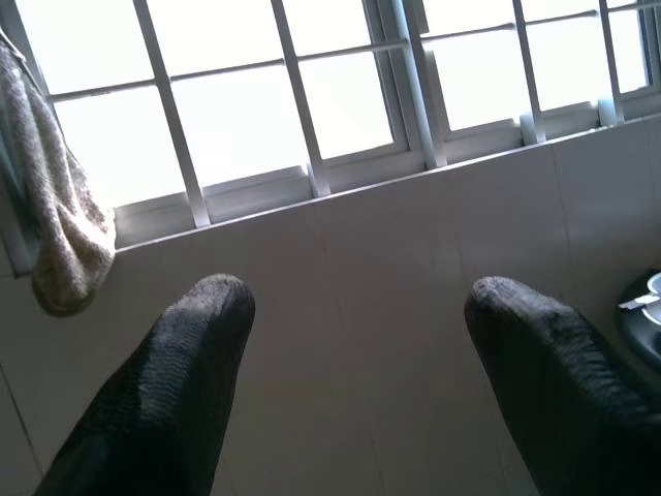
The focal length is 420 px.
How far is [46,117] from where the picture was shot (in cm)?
43.4

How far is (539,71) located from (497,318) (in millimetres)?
788

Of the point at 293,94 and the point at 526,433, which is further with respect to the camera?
the point at 293,94

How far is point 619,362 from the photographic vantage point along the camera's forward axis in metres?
0.065

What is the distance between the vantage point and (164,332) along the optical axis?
0.232 ft

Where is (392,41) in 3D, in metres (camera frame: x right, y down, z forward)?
(0.090, -0.311, 0.633)

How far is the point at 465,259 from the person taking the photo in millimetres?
587

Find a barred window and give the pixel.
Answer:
(310,103)

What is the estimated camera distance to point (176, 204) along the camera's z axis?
1.802 ft

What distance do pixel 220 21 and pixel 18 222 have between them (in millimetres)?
350

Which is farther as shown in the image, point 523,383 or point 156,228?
point 156,228

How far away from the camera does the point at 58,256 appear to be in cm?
40.1

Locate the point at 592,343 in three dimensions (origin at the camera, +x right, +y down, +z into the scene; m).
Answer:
(0.042, 0.015, 0.067)

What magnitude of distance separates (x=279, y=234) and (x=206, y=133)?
181 mm

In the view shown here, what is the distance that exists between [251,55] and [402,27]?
9.11 inches

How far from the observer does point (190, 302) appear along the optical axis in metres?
0.081

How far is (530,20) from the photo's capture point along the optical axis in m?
0.695

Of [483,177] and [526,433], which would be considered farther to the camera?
[483,177]
